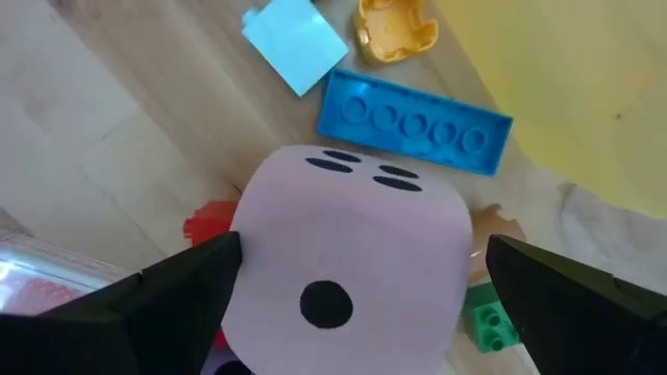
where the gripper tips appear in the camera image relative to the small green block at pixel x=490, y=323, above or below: above
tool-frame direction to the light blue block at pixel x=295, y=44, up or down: up
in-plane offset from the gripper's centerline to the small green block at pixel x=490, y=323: right by 75 millimetres; down by 79 millimetres
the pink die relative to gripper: left by 6 millimetres; down by 3 millimetres; back by 6 millimetres
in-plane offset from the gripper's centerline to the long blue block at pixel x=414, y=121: right by 28 millimetres; up by 29 millimetres
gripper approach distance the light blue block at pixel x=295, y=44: 64 millimetres
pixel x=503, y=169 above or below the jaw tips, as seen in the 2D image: above
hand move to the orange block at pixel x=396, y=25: right by 17 millimetres; up by 71 millimetres; forward by 70 millimetres
